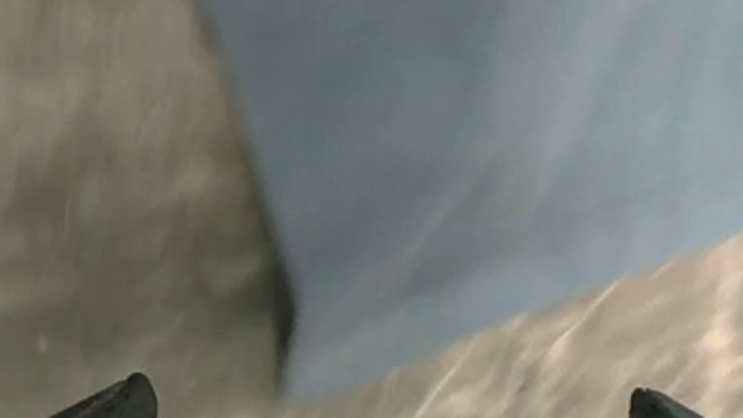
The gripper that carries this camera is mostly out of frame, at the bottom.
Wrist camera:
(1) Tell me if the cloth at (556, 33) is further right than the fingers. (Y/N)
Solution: Y
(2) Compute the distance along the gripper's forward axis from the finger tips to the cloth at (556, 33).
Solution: About 97 millimeters
